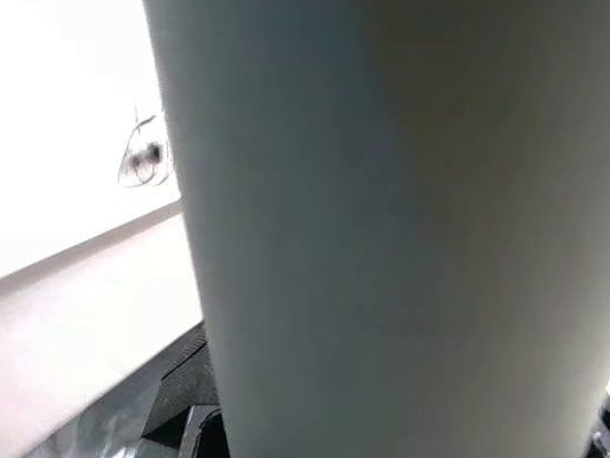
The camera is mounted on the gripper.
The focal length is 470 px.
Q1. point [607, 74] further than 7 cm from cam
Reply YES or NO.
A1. NO

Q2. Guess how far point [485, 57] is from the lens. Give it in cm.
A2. 3.5 cm

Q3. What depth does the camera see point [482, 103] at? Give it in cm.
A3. 3.7 cm

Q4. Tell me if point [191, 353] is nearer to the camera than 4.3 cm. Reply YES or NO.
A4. NO

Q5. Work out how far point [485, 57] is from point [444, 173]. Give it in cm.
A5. 1.0 cm

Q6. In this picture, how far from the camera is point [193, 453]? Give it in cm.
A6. 6.0 cm

